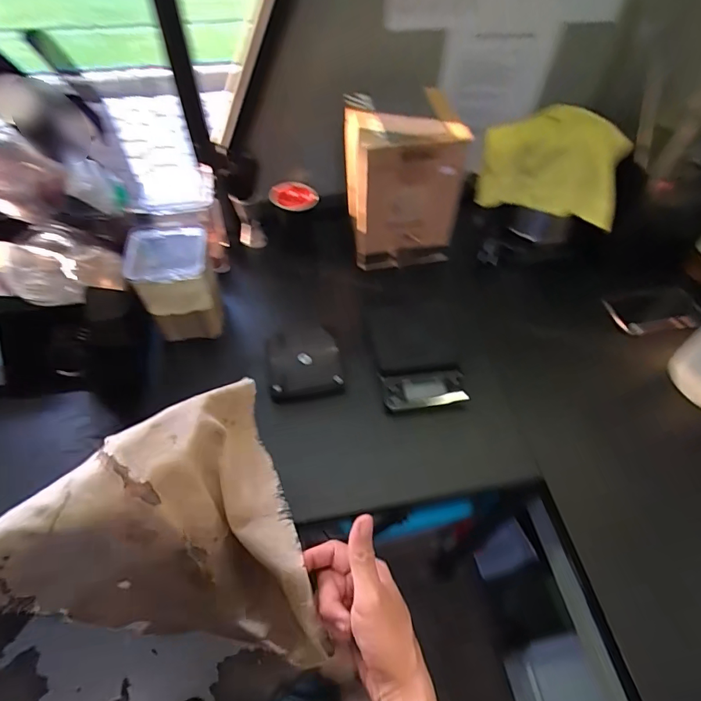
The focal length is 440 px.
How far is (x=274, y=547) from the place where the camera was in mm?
396

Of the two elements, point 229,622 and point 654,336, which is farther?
point 654,336

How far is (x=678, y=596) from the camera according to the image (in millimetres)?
633

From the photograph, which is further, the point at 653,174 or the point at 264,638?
the point at 653,174

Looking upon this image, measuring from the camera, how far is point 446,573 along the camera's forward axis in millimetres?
1337

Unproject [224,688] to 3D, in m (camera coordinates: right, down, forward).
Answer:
(-0.349, 0.932, 1.224)

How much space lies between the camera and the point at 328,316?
94.2 centimetres

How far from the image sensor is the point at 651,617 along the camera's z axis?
2.048ft

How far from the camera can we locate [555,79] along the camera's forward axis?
909mm

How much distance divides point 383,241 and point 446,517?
0.638m

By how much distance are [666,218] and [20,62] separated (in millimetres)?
1025

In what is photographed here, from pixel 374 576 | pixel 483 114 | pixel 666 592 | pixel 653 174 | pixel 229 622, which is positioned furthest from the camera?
pixel 483 114

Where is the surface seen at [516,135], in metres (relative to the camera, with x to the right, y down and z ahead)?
(0.277, -0.359, 0.740)

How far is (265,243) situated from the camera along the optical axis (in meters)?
0.903

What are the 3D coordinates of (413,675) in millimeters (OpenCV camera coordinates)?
(48, 245, 336)

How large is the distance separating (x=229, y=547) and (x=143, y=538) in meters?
0.077

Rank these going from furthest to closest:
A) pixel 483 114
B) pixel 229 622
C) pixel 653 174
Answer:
pixel 483 114
pixel 653 174
pixel 229 622

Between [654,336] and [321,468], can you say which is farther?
[654,336]

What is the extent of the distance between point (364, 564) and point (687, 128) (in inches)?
32.48

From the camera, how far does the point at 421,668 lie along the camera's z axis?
341 millimetres

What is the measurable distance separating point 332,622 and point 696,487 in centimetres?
62.9

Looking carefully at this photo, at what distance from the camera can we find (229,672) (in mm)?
1243

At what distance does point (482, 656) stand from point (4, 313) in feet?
4.564
